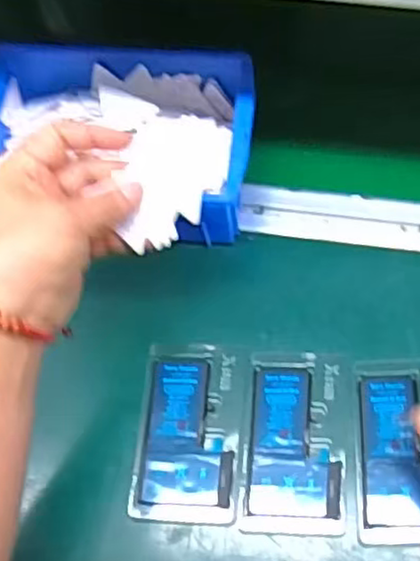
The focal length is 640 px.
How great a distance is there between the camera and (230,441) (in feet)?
1.417

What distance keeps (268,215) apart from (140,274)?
0.381 feet

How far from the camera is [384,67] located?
946 mm

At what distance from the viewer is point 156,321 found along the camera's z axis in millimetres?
546

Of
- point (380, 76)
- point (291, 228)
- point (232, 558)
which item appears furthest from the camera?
point (380, 76)

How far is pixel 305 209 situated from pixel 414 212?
0.087m

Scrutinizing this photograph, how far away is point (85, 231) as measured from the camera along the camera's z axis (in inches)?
14.69

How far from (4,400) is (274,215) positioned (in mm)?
260

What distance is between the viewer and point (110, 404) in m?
0.541

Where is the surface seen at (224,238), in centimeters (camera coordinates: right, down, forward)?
(1.3, -3.0, 50.2)

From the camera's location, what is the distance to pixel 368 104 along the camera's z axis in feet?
3.212

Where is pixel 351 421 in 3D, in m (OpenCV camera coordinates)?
(0.097, 0.096, 0.422)

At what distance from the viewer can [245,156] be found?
0.472 m

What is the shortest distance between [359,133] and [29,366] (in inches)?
29.74

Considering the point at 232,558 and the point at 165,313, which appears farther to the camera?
the point at 165,313

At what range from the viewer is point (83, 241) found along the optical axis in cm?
37.1

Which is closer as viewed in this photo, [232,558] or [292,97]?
[232,558]

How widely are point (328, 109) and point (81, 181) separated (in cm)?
67.7

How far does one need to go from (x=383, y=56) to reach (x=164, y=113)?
53.3 centimetres

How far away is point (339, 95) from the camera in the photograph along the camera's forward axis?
0.989 meters

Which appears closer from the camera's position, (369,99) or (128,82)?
(128,82)

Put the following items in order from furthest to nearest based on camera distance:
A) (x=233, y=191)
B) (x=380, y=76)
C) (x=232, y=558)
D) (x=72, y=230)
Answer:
(x=380, y=76) → (x=233, y=191) → (x=232, y=558) → (x=72, y=230)

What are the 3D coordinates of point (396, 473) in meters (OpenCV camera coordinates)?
(0.125, 0.129, 0.403)
